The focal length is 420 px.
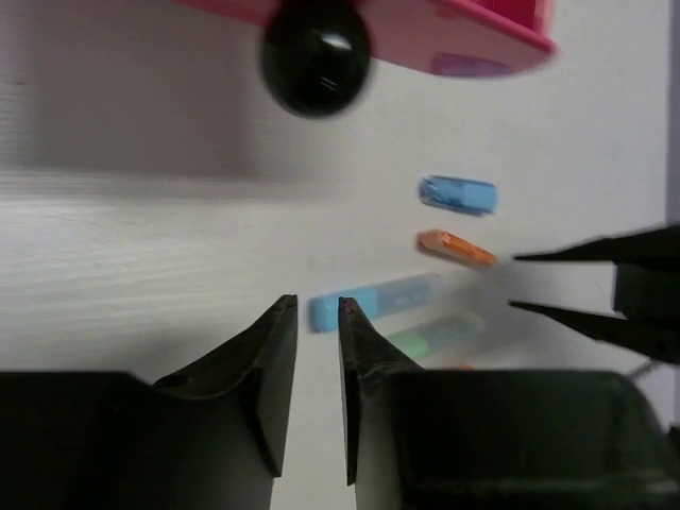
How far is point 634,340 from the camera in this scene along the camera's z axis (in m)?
0.26

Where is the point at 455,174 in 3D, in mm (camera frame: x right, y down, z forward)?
(104, -71, 350)

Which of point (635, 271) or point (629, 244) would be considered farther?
point (635, 271)

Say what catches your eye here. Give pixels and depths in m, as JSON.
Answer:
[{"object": "knob", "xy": [316, 62], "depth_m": 0.105}, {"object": "light blue stick", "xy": [374, 301], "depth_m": 0.285}]

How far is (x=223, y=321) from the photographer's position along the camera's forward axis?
9.50 inches

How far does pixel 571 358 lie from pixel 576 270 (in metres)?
0.10

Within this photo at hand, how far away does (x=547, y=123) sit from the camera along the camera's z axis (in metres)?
0.43

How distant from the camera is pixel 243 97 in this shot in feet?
0.79

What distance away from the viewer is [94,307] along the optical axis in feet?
0.67

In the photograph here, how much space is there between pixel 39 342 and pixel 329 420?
0.595ft

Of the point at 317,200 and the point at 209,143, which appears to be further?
the point at 317,200

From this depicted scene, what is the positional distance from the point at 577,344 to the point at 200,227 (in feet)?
1.53

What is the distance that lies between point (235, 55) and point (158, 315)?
0.15 meters

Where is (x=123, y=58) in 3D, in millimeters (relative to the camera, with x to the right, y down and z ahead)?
(-103, -99, 204)

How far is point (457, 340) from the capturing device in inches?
13.54

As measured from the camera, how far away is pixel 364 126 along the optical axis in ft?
0.96

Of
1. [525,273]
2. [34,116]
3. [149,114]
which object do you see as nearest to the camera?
[34,116]

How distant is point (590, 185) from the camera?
492mm
